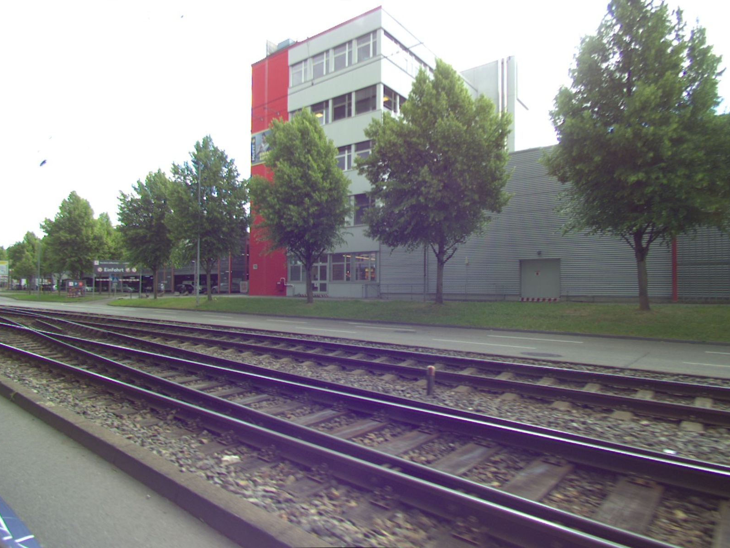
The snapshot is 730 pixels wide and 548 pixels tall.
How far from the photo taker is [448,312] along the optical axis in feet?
74.3

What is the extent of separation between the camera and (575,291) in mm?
26584

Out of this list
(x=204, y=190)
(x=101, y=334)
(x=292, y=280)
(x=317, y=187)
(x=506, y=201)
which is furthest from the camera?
(x=292, y=280)

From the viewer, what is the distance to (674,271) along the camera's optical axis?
23.5 metres

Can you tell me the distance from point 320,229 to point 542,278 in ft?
44.9

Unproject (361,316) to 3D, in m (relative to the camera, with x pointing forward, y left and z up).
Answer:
(24.83, 0.20, -2.23)

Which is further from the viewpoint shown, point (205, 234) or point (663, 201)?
point (205, 234)

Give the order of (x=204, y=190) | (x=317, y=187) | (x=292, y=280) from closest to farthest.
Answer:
(x=317, y=187) < (x=204, y=190) < (x=292, y=280)

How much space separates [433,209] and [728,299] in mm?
14712

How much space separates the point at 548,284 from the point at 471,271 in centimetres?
485

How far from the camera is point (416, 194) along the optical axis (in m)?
22.7

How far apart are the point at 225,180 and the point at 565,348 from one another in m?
31.5

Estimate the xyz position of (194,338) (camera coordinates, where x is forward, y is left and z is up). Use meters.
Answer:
(11.38, 4.34, -1.58)

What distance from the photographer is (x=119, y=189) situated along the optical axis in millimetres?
39634

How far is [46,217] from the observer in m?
53.5

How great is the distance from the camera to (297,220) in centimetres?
2664

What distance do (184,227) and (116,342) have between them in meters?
25.4

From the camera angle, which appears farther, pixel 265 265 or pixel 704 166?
pixel 265 265

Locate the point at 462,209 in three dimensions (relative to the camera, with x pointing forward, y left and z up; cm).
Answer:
(2482, -527, 337)

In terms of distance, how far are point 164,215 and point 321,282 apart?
15707 mm

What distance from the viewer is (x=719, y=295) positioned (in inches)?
895

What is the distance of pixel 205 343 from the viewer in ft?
35.7

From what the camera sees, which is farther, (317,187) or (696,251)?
(317,187)
